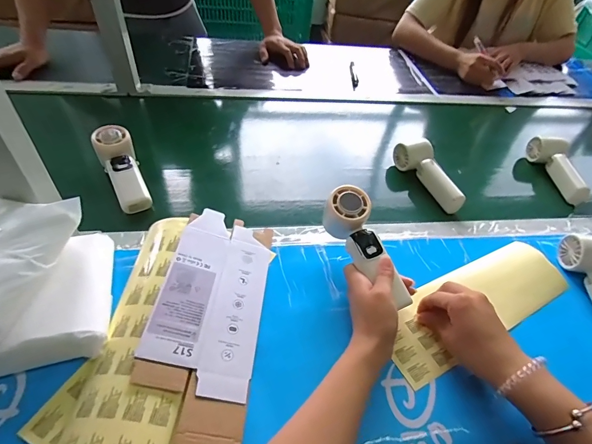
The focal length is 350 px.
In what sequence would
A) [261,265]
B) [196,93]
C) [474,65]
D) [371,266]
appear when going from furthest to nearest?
1. [474,65]
2. [196,93]
3. [261,265]
4. [371,266]

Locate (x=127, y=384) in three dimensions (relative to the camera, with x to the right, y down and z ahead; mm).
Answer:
(-157, 152, 337)

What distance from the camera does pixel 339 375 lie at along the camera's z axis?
0.339 m

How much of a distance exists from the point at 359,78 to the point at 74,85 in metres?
0.674

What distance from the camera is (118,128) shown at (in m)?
0.605

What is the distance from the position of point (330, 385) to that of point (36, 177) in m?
0.383

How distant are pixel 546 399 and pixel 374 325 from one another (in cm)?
16.4

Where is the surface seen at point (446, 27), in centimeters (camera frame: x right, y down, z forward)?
(50.2, -64.7, 116.1)

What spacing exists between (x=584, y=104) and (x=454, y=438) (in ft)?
3.598

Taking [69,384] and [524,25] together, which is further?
[524,25]

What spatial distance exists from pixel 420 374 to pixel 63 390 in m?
0.369

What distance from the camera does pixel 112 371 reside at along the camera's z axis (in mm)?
345

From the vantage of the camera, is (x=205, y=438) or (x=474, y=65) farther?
(x=474, y=65)

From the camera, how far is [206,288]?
423 millimetres

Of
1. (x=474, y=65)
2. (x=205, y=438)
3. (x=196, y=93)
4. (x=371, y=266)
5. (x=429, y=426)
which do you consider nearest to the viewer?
(x=205, y=438)

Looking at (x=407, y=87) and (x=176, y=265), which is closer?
(x=176, y=265)

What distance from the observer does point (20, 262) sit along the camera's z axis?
1.141ft

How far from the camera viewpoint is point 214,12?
1.943 meters

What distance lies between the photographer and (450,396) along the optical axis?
0.383 meters

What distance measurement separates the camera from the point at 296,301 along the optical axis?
446 millimetres

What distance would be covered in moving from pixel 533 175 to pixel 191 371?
0.744m

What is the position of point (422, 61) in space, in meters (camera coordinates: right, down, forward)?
(0.393, -0.498, 1.083)

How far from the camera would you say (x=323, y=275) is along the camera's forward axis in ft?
1.553
